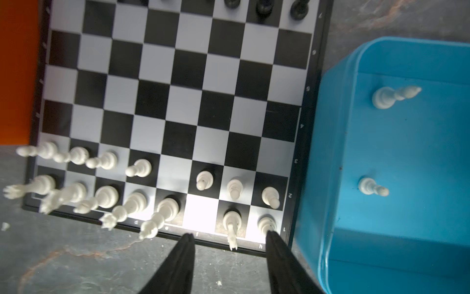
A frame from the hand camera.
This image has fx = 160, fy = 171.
Q: If you traced a finger across the picture starting from its right side, would it hit the white pawn after the white knight?
A: no
Q: Listing the white knight and the white pawn by position from left to right, someone accidentally reversed the order. Which ended up last, the white knight or the white pawn?
A: the white knight
Q: Is the white bishop neither left of the centre nor in the exact middle of the photo?
A: yes
Q: After mirroring the image horizontally, which of the two has the smaller x coordinate, the white bishop or the white chessmen?
A: the white bishop
Q: Gripper yanks the white chessmen sideways, camera view: which way does it go, right or left?
A: right
Q: In standard image coordinates, is the x value of the blue tray at pixel <331, 102> greater than half the image width?
A: yes
